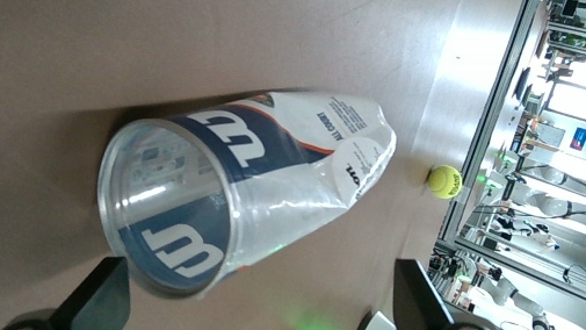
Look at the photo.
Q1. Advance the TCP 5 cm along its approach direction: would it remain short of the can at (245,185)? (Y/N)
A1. N

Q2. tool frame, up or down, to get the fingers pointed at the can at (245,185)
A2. up

